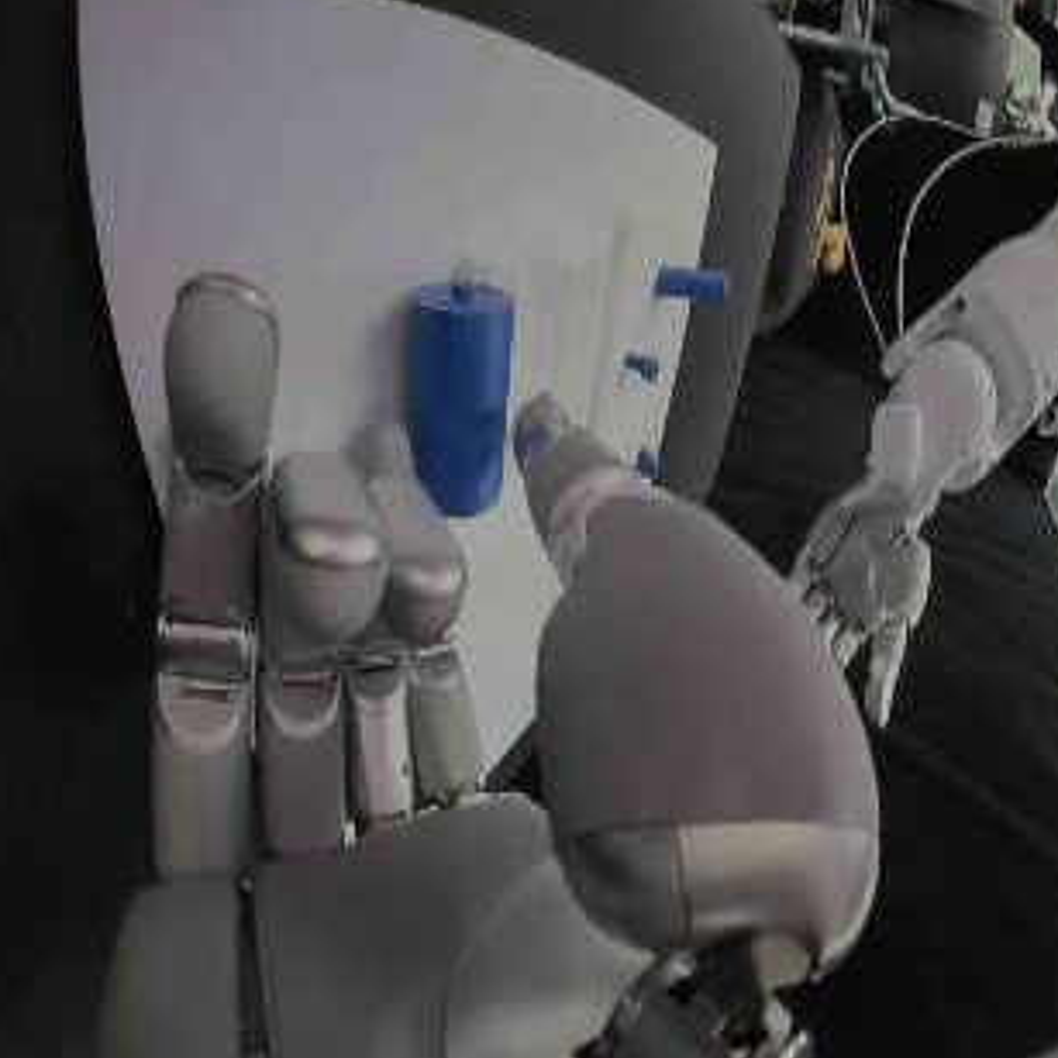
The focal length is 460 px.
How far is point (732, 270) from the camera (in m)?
0.434
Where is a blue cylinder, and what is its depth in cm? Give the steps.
Position in the image: (460, 391)
Edges: (404, 399), (508, 399)
Size in the image = 508 − 404 = 104 px
Physical size ≈ 3.3 cm
Distance from the camera = focal length × physical size ÷ size in the image = 460 × 3.3 ÷ 104 = 14.6 cm
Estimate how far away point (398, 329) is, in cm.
14.6
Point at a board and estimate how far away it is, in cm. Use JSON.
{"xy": [336, 122], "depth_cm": 10.2}
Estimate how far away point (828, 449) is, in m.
1.745
